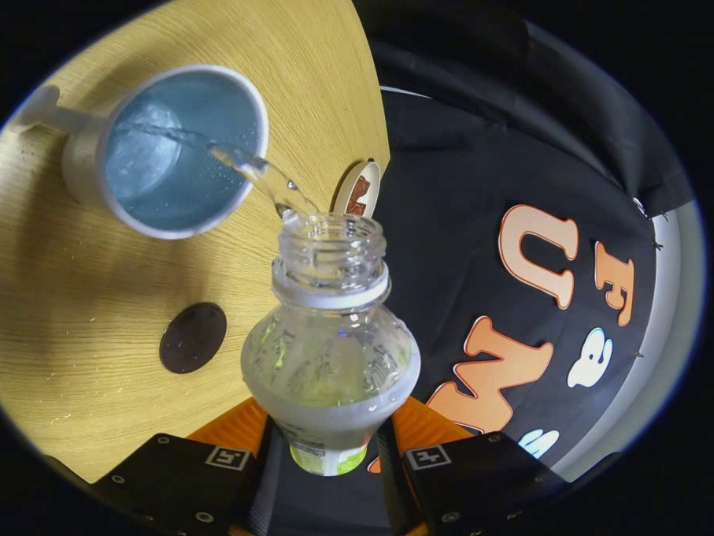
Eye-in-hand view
- please estimate depth for the bottle seen at <328, 355>
(Unit: centimetres) Roughly is fine.
- 8 cm
- From the camera, how far is pixel <181, 257> in centimetres? Roughly is fine.
- 19 cm
- depth of pixel <428, 369>
(Unit: centimetres) Roughly is fine.
- 57 cm
- What depth does the camera see pixel <495, 403> at in centimetres? Roughly is fine.
- 52 cm
- Pixel <281, 165> and the bottle seen at <328, 355>: distance in centimetres? Roughly is fine.
- 27 cm
- how much further is pixel <417, 212> than pixel <134, 248> from the cam
(Unit: centimetres) Roughly is fine.
- 55 cm
- Pick the nearer of pixel <324, 178> and pixel <281, 165>.
- pixel <281, 165>
- Judging from the image, how far is pixel <134, 248> from pixel <428, 369> in centimetres? Roughly is fine.
- 63 cm
